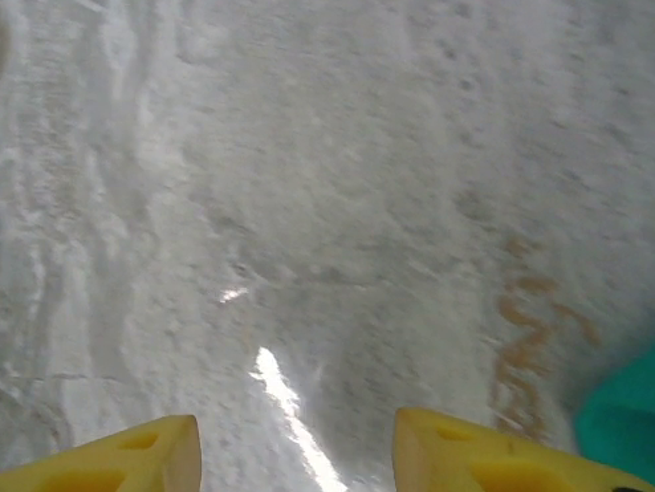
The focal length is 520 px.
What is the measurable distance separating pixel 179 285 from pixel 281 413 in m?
0.044

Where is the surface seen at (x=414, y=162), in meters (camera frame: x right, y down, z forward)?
(0.020, -0.019, 0.122)

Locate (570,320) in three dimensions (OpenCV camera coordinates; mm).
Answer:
(50, 15, 111)

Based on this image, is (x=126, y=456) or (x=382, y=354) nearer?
(x=126, y=456)

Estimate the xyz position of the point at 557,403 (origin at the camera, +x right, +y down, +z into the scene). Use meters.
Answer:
(0.048, 0.033, 0.111)

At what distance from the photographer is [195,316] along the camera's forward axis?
139mm

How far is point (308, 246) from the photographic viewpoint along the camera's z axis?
13.0 cm

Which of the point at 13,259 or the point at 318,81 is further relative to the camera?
the point at 13,259

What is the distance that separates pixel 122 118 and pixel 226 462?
0.333ft

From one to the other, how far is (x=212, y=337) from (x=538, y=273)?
0.081 m

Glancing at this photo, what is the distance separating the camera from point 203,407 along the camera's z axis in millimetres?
137

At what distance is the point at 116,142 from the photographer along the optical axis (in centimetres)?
14.9

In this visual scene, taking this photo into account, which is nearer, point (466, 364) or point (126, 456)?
point (126, 456)

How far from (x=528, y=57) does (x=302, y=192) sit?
0.059 m

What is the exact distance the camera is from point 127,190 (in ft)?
0.483

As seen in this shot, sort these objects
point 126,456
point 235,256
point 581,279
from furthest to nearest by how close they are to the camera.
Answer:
point 235,256 → point 581,279 → point 126,456

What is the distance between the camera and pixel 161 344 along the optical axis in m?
0.142

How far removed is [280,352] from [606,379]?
2.83 inches

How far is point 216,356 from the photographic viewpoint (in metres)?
0.136

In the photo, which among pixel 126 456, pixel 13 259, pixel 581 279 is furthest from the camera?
pixel 13 259

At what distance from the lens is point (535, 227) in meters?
0.114

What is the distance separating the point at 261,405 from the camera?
132 millimetres

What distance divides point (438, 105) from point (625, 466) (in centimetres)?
8.2
